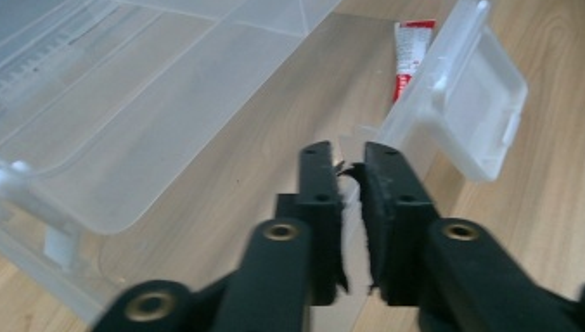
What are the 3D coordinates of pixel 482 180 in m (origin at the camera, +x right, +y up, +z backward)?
(0.088, -0.007, -0.168)

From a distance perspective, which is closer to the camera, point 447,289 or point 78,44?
point 447,289

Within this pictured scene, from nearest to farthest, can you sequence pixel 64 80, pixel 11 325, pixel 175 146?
pixel 11 325, pixel 175 146, pixel 64 80

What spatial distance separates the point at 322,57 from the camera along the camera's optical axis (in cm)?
33.1

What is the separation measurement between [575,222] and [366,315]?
0.126 meters

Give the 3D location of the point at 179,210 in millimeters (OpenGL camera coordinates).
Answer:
(-77, -31, -263)

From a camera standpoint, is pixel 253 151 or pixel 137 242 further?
pixel 253 151

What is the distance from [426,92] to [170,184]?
7.72 inches

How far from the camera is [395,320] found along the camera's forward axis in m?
0.184

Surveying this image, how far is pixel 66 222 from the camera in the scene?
0.273 m

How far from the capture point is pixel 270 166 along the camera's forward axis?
0.880 feet

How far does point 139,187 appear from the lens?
279 millimetres

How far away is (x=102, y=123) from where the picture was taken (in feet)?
1.098

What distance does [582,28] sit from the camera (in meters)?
0.281

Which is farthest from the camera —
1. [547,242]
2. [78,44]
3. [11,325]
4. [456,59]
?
[78,44]

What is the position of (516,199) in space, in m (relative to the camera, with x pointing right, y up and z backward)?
(0.131, -0.020, -0.209)

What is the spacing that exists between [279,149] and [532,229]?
0.555 feet

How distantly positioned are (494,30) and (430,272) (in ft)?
0.996

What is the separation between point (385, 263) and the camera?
0.081 m

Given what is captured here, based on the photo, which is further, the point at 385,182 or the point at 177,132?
the point at 177,132

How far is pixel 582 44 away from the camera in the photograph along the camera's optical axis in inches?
10.66

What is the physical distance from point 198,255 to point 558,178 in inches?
8.76

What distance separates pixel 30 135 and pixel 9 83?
3.42 inches
